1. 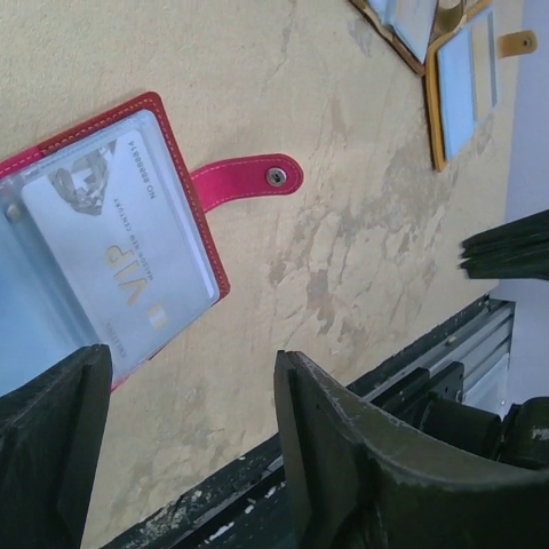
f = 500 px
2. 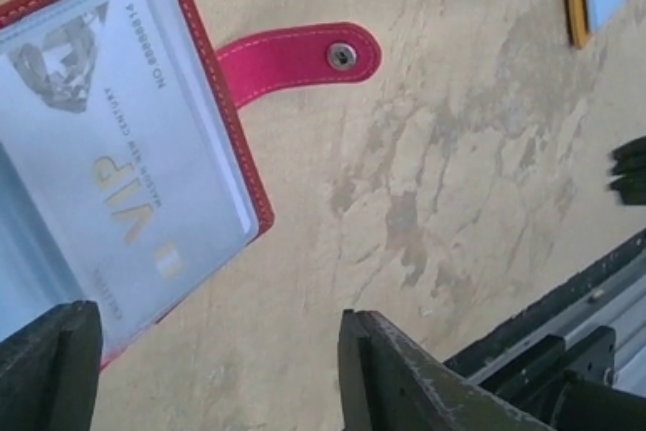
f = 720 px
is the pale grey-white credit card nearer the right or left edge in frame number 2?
left

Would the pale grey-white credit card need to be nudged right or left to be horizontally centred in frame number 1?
right

